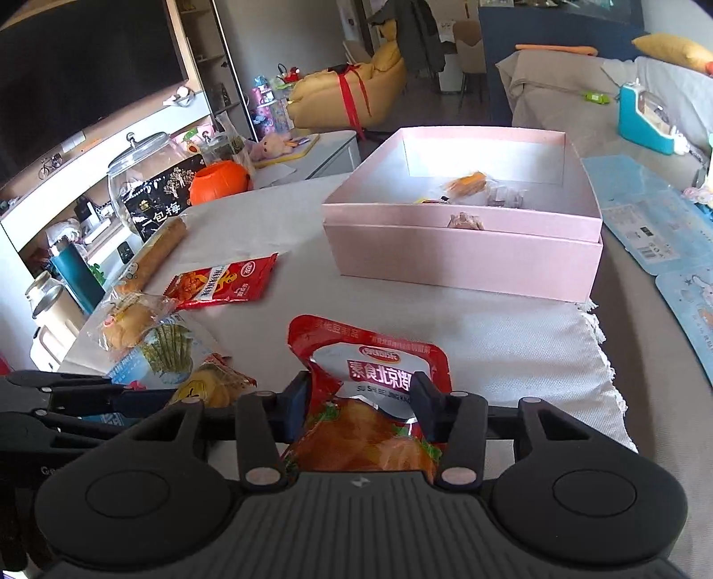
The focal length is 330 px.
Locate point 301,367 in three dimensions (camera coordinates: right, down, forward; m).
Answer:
(-0.040, 0.044, 0.213)

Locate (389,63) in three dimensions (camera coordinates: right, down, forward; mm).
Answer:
(152, -1307, 1479)

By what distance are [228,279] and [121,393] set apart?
15.3 centimetres

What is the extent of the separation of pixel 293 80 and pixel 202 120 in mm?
1676

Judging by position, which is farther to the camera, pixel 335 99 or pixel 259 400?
pixel 335 99

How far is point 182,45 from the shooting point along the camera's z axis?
1637 millimetres

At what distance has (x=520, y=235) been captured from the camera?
0.185m

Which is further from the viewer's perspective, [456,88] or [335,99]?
[456,88]

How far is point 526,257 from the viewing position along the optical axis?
0.193 m

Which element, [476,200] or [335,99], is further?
[335,99]

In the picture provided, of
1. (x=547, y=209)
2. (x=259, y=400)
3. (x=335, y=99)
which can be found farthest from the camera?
(x=335, y=99)

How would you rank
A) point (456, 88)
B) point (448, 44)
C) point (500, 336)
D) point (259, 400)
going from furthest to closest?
point (456, 88)
point (448, 44)
point (500, 336)
point (259, 400)

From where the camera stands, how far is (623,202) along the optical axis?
1.368 feet

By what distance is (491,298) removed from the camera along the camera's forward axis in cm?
22.1

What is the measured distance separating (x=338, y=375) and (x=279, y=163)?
39.06 inches

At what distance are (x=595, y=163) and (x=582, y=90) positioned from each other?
92.6cm

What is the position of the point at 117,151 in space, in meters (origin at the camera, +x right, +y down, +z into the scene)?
(-1.517, -0.931, 1.490)

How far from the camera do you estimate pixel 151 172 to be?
2.353 feet

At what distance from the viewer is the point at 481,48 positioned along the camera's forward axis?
2004 mm

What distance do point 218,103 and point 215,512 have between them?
296.2 centimetres

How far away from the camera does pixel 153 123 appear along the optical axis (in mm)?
1660

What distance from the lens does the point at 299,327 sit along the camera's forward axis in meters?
0.142

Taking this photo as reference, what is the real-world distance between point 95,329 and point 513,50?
191.9cm
